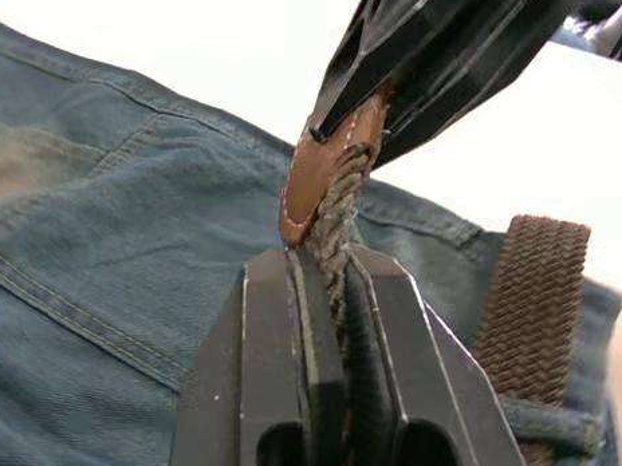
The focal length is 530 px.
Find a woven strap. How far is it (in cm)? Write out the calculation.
Pixel: (532, 307)
Endpoints: (489, 300), (577, 317)
Apparent span = √((577 - 489)² + (317 - 300)²) = 90 px
Actual span ≈ 3.6 cm
Distance = focal length · actual span / apparent span = 530 · 3.6 / 90 = 21.2 cm
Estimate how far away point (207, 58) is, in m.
0.411
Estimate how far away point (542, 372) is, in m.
0.199
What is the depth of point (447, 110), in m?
0.114
